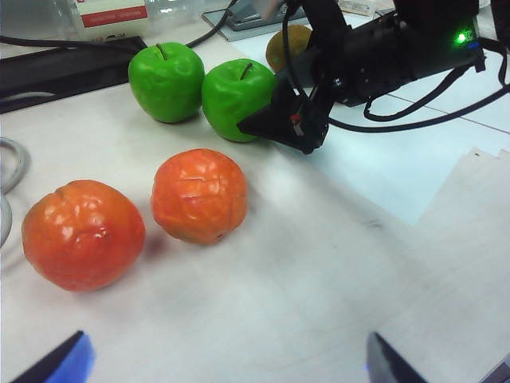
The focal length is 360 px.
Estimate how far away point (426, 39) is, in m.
0.249
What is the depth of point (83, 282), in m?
0.239
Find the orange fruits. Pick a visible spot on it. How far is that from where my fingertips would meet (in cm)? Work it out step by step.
Where the fingertips would meet: pixel (226, 337), depth ≈ 9.5 cm
Orange fruits: pixel (84, 233), depth ≈ 22.7 cm
Ahead = object depth − fingertip depth = 22.7 − 9.5 = 13.2 cm
Right of the fingertips ≈ -10.2 cm
Down from the fingertips ≈ -1.2 cm
Total distance = √(ahead² + right² + down²) = √(13.2² + (-10.2)² + (-1.2)²) = 16.7 cm
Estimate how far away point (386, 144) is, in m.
0.409
